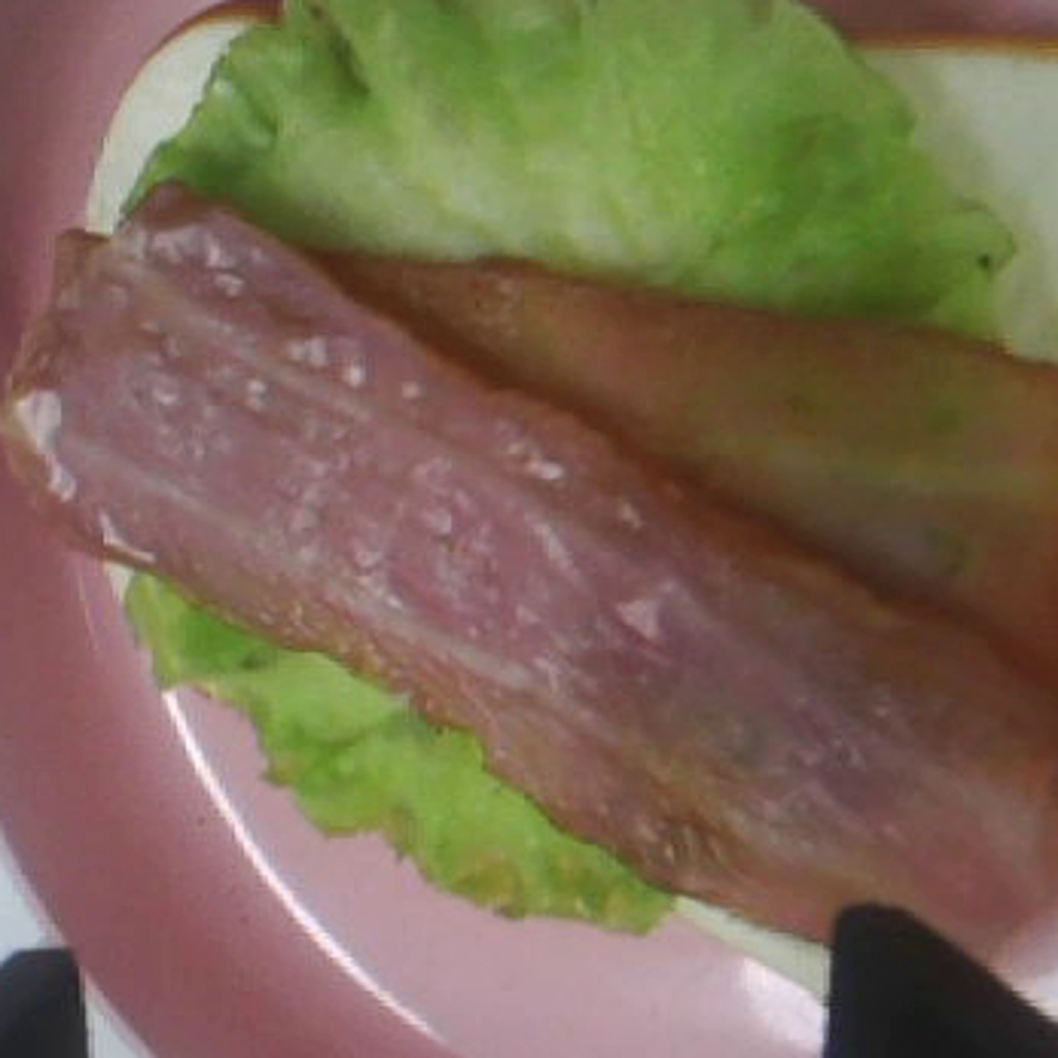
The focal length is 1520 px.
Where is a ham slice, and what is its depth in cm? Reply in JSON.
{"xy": [797, 745], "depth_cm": 15.7}
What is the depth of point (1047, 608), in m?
0.143
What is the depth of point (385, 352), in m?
0.172
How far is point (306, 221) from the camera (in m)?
0.181
